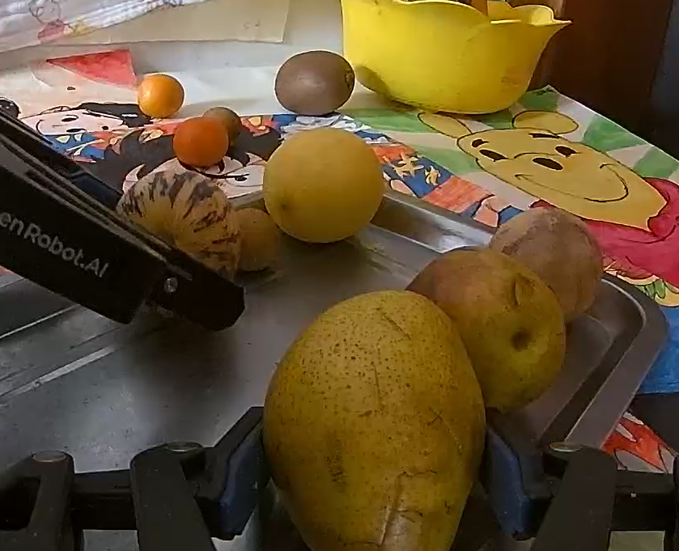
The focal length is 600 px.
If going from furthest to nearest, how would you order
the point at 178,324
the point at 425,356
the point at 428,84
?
1. the point at 428,84
2. the point at 178,324
3. the point at 425,356

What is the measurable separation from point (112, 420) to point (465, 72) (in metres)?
0.381

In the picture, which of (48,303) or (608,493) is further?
(48,303)

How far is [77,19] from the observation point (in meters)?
0.440

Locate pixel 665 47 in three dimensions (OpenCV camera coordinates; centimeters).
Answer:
(41.2, -29.3, 65.3)

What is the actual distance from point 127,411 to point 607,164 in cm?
41.2

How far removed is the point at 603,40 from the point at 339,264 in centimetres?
51.1

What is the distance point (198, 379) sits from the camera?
19.8 centimetres

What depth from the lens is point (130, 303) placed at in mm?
145

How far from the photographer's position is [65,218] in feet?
0.409

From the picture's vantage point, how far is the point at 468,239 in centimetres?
28.5

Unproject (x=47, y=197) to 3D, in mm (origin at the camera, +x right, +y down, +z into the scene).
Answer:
(-63, -17, 120)

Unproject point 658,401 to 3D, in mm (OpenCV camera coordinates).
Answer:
(117, 47, 198)

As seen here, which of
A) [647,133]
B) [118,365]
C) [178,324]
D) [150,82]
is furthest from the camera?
[647,133]

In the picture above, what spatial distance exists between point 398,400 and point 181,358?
0.115m

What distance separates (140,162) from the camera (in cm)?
35.0

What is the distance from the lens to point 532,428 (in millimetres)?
182

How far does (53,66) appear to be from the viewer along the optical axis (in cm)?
46.7

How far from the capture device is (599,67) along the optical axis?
2.029 ft

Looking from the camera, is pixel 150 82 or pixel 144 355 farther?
pixel 150 82

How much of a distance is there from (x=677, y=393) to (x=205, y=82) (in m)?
0.451

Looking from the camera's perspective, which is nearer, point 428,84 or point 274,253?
point 274,253

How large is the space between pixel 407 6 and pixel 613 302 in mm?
284
